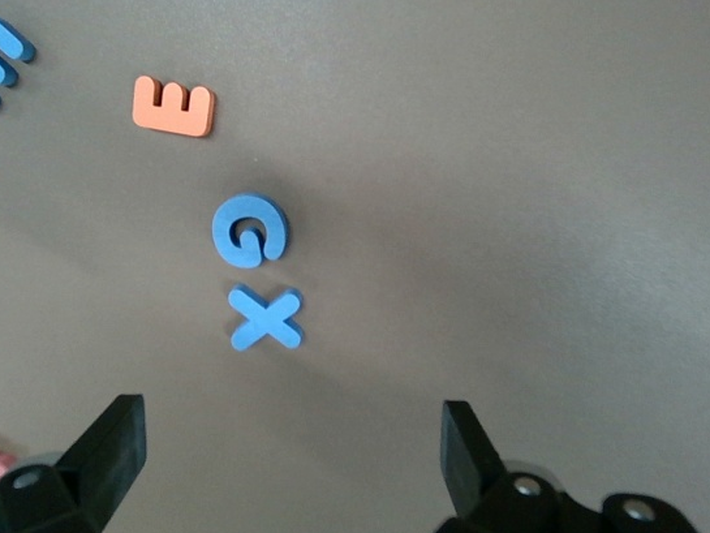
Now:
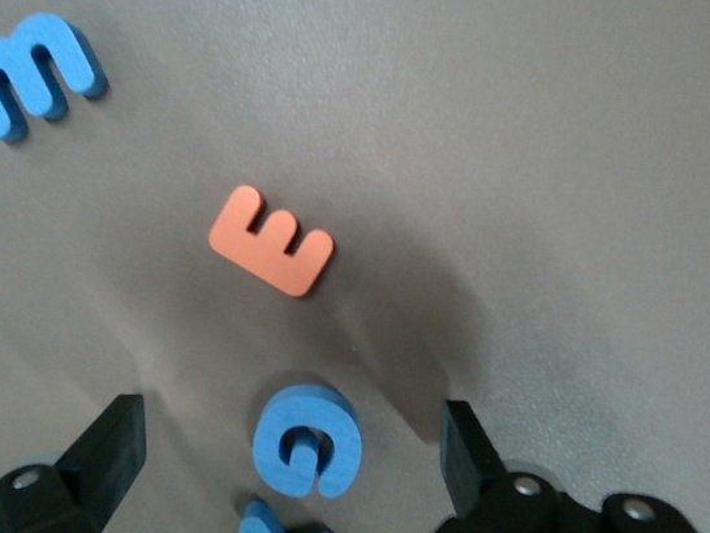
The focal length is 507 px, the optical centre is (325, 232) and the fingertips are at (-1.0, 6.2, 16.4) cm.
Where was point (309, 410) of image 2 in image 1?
[239, 207]
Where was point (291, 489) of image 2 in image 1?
[249, 263]
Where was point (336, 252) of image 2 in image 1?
[219, 99]
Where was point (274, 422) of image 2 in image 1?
[220, 223]
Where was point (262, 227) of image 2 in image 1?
[161, 99]
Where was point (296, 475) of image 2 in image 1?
[248, 252]
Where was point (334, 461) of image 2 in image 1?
[268, 235]
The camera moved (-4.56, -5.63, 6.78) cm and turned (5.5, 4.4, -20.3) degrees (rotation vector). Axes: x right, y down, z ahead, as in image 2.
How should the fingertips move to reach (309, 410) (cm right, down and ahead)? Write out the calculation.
Match in image 1: (239, 207)
Lens distortion: small
Corrected for the turn = (239, 207) rotated by (-5.5, -4.4, 20.3) degrees = (205, 219)
Shift in y = 219 - 410 = -191 px
Pixels from centre = 219 - 232 = -13 px
Depth = (focal length · move down - pixels from centre · move ahead) / shift = (507 · (-5.63) - (-13) · 6.78) / (-191) = (-2854.41 - (-88.14)) / (-191) = -2766.27 / (-191) = 14.5 cm
Right of the camera = (x - centre x) · depth / focal length = (309 - 325) · 14.5 / 507 = -0.5 cm
Down from the camera = (y - centre y) · depth / focal length = (410 - 232) · 14.5 / 507 = 5.1 cm
Offset = (right, down, depth) - fingertips = (-0.5, 5.1, 14.5) - (-1.0, 6.2, 16.4) = (0.5, -1.1, -1.9) cm
Between the fingers? maybe
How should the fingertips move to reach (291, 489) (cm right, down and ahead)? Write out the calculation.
Match in image 1: (249, 263)
Lens distortion: small
Corrected for the turn = (249, 263) rotated by (-5.5, -4.4, 20.3) degrees = (194, 276)
Shift in y = 276 - 489 = -213 px
Pixels from centre = 276 - 232 = 44 px
Depth = (focal length · move down - pixels from centre · move ahead) / shift = (507 · (-5.63) - 44 · 6.78) / (-213) = (-2854.41 - 298.32) / (-213) = -3152.73 / (-213) = 14.8 cm
Right of the camera = (x - centre x) · depth / focal length = (291 - 325) · 14.8 / 507 = -1.0 cm
Down from the camera = (y - centre y) · depth / focal length = (489 - 232) · 14.8 / 507 = 7.5 cm
Offset = (right, down, depth) - fingertips = (-1.0, 7.5, 14.8) - (-1.0, 6.2, 16.4) = (0.0, 1.3, -1.6) cm
Between the fingers? maybe
